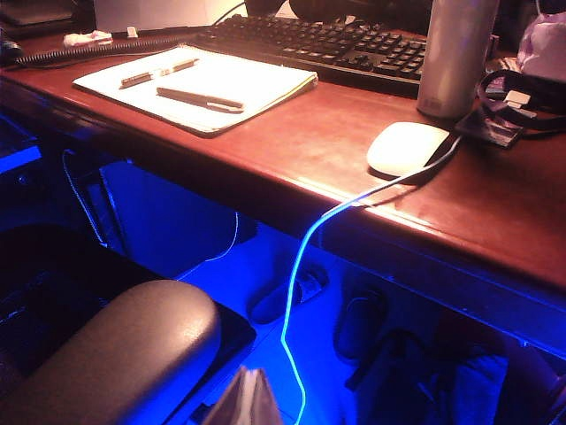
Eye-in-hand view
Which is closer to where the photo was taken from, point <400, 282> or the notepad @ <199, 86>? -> Point <400, 282>
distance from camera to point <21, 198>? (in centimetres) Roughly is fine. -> 87 cm
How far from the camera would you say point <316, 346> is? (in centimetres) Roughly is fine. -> 111 cm
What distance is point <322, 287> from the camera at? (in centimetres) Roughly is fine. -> 126 cm
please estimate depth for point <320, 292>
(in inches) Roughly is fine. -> 50 in
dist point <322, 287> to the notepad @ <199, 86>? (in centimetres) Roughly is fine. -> 84 cm
